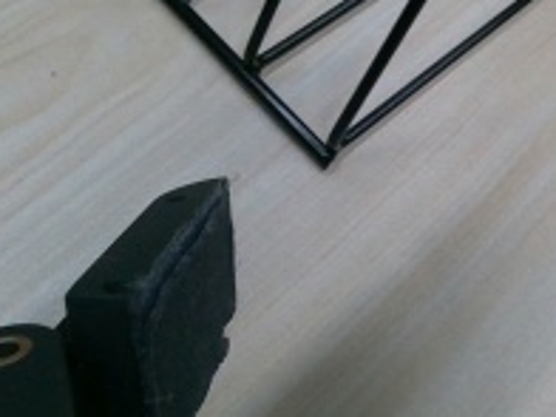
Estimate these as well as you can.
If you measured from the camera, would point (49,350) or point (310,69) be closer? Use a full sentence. In the comparison between point (49,350) and point (310,69), the closer to the camera is point (49,350).
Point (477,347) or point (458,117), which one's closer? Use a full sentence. In the depth comparison of point (458,117) and point (477,347), the closer one is point (477,347).
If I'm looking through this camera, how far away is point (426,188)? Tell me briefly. Point (426,188) is at a depth of 16.1 cm.
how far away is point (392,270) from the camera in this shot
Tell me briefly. The distance between the lens and point (392,270) is 15.3 cm.
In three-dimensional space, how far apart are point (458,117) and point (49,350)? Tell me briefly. The distance separating point (458,117) and point (49,350) is roughly 13.1 cm.
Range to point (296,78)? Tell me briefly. The photo places point (296,78) at a depth of 17.3 cm.
